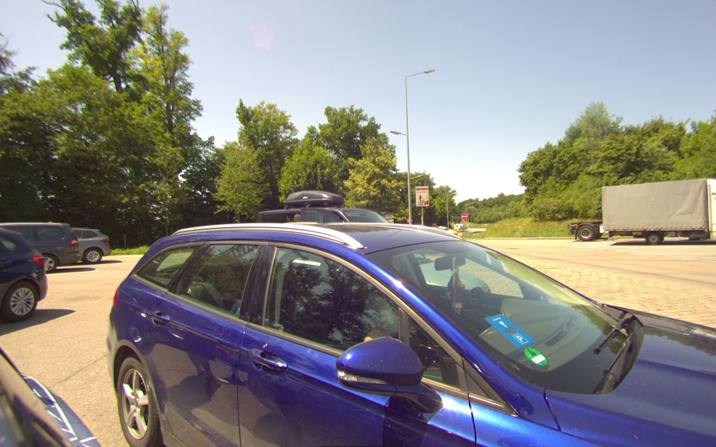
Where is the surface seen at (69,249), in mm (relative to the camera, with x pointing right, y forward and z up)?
(-10050, 13210, -936)

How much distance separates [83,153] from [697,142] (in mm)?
52458

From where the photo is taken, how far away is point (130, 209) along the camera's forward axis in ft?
91.4

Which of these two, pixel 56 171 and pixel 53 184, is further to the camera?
pixel 53 184

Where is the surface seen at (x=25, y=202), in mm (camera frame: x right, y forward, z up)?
(-18707, 21281, 1115)

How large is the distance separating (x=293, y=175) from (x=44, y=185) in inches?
716

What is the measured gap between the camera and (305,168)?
115ft

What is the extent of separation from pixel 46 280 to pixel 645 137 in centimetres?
5309

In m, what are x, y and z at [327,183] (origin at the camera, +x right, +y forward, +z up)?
(-2.32, 35.36, 3.63)

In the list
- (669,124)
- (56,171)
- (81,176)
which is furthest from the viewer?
(669,124)

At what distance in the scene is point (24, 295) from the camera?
6149mm

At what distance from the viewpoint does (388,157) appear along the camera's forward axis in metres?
24.6

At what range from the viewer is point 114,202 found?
24468mm

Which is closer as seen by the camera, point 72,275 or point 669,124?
point 72,275

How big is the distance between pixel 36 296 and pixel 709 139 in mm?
47740

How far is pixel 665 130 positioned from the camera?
1582 inches

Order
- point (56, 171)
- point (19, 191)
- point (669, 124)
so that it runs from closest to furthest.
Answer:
point (19, 191) < point (56, 171) < point (669, 124)

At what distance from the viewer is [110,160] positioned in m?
24.6

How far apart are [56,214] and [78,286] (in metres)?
18.9

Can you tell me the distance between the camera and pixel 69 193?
77.2ft

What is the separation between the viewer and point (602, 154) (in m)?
37.8

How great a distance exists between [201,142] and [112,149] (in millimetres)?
15657
